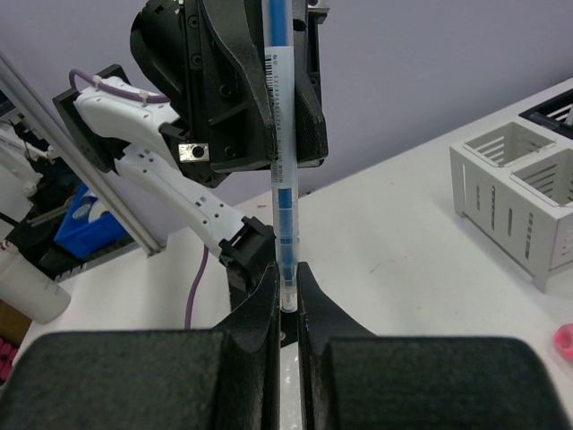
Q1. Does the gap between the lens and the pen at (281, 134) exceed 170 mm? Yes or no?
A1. no

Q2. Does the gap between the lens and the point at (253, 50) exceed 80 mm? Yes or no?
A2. yes

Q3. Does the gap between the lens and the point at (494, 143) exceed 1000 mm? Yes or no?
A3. no

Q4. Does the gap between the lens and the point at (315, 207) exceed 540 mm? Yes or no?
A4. yes

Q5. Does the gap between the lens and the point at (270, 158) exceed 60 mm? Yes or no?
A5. yes

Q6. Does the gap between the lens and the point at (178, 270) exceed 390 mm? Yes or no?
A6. yes

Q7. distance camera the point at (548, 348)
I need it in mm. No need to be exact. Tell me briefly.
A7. About 387 mm from the camera.

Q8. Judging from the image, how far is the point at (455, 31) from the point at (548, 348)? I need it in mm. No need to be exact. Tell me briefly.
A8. ~587 mm

